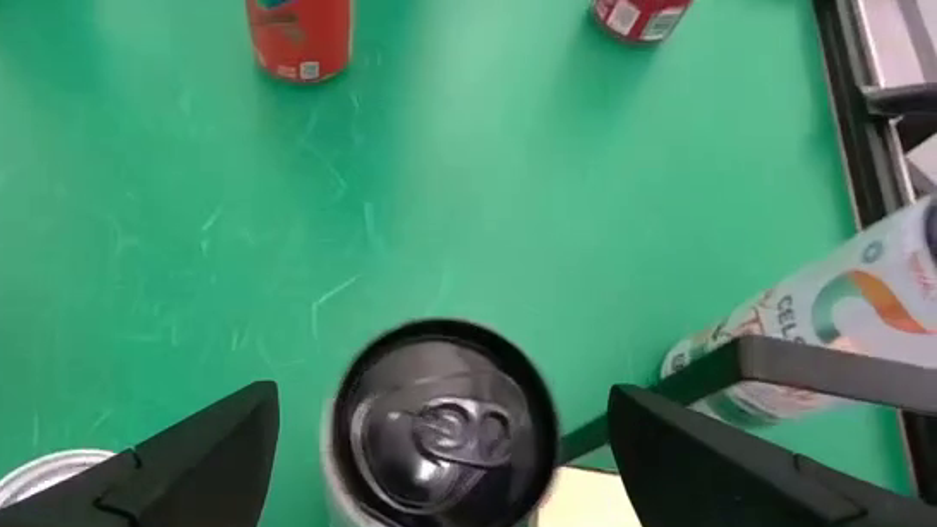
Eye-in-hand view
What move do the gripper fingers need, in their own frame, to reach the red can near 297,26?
Left by 0.069 metres, up by 0.099 metres and forward by 0.262 metres
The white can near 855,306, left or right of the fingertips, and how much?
Right by 0.148 metres
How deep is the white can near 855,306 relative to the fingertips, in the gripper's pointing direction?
0.083 metres
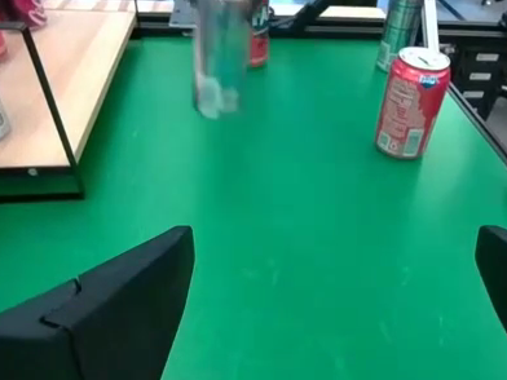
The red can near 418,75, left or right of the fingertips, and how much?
Right by 0.116 metres
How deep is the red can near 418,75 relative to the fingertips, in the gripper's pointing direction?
0.354 metres
